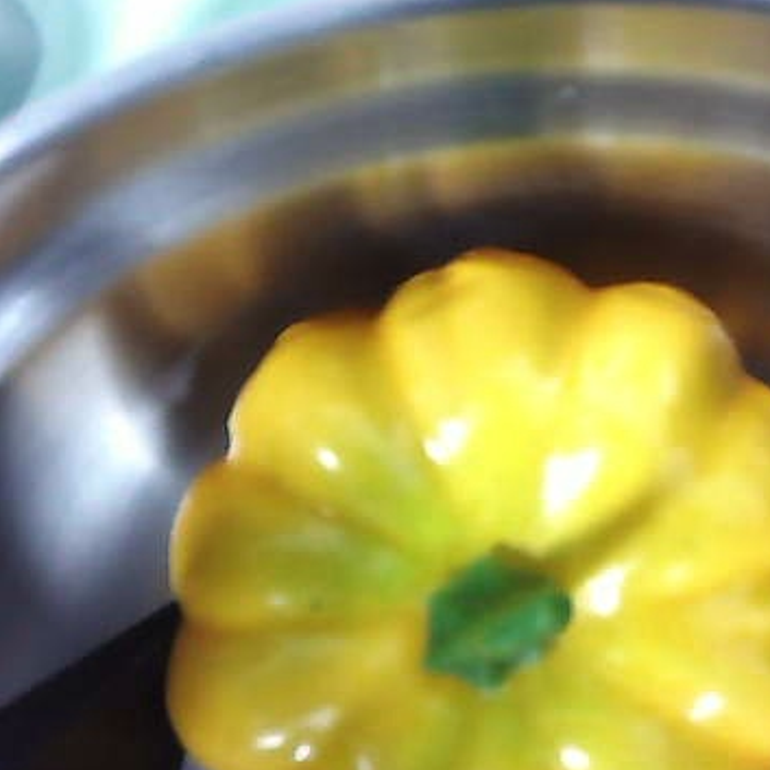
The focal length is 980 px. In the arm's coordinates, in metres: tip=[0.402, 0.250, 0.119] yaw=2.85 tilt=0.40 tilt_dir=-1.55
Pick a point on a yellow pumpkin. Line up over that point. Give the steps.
Yellow pumpkin: at (509, 592)
Spot straight below the gripper: (509, 627)
Error right in the picture ≈ 0.002 m
Error up in the picture ≈ 0.010 m
Picture right, in the arm's axes = (cos(yaw), sin(yaw)) = (cos(2.85), sin(2.85)) = (-0.958, 0.287)
Picture up, in the arm's axes = (-sin(yaw), cos(yaw)) = (-0.287, -0.958)
Move = error right * picture right + error up * picture up = 0.002 * (-0.958, 0.287) + 0.010 * (-0.287, -0.958) = (-0.005, -0.009) m
Goal = tip + move = (0.402, 0.250) + (-0.005, -0.009) = (0.397, 0.241) m
Distance to move = sqrt((-0.005)^2 + (-0.009)^2) = 0.010 m
Lined up to begin with (within 0.02 m)? 0.010 < 0.02, so yes
